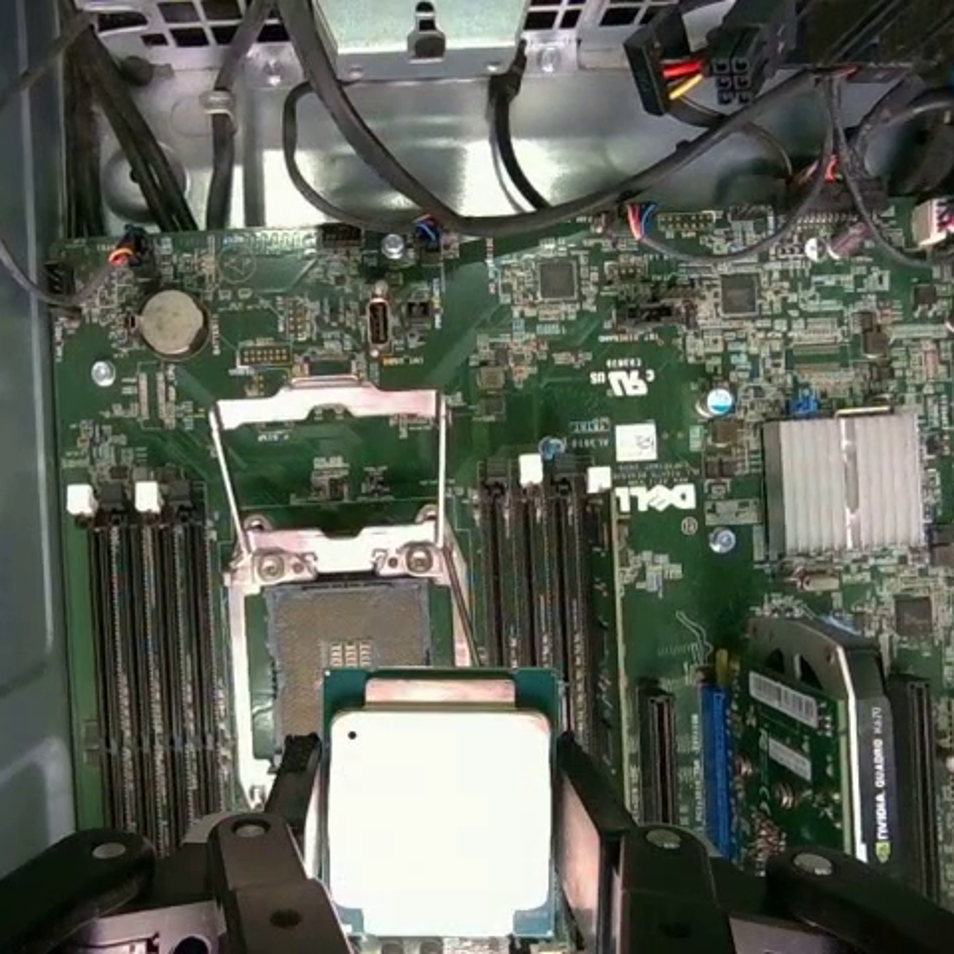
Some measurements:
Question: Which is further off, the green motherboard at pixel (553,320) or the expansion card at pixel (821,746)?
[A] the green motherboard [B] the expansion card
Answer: A

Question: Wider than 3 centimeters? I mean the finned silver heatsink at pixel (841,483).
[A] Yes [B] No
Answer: A

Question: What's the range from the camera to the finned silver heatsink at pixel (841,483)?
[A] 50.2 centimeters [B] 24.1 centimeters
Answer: B

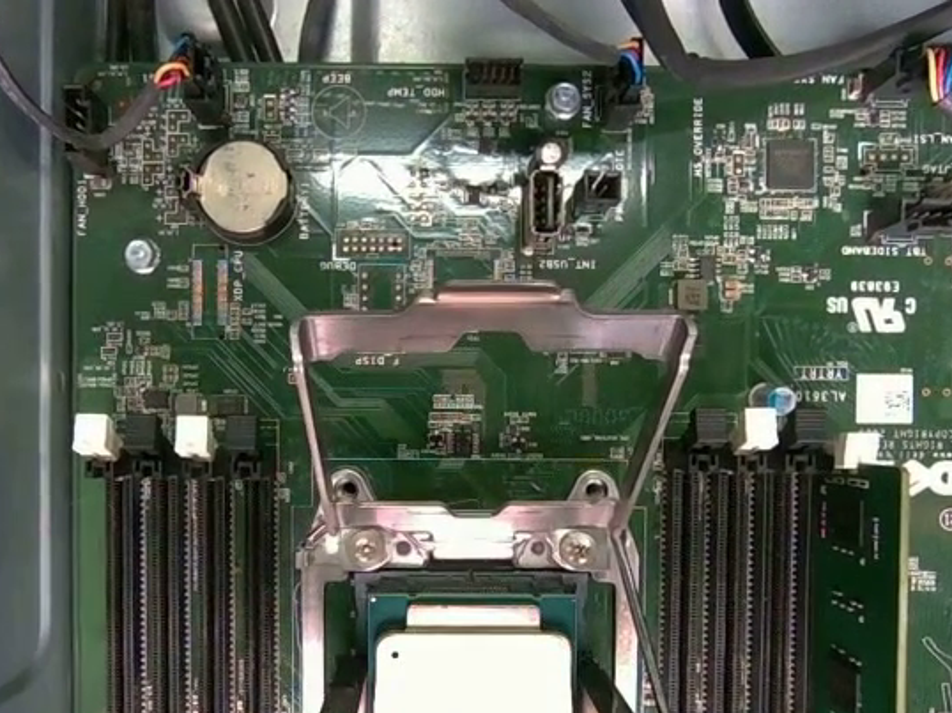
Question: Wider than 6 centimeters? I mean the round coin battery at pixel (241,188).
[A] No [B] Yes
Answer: A

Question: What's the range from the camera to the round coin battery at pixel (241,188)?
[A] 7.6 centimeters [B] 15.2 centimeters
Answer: B

